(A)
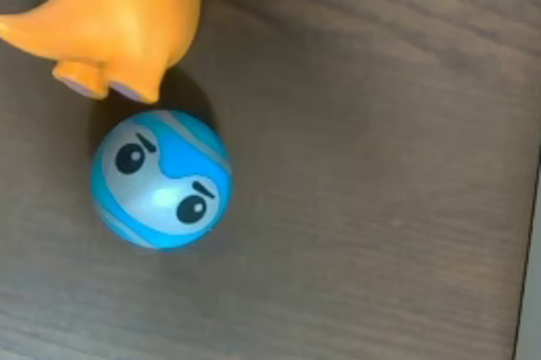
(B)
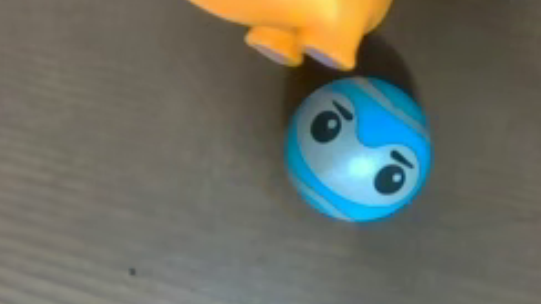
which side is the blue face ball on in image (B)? right
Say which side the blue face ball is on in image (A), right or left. left
